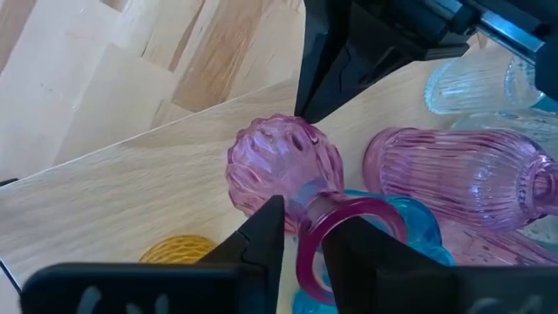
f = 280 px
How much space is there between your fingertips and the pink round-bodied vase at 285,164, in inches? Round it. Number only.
1
